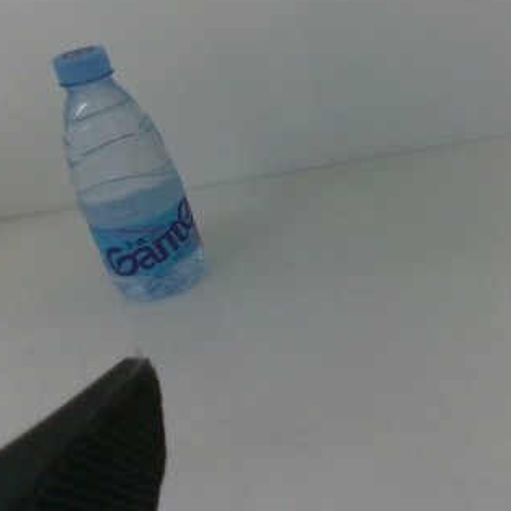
the bottle at (128, 185) actual length (cm): 16.8
width of the bottle at (128, 185) (cm): 6.3
the bottle at (128, 185) depth estimate (cm): 46.6
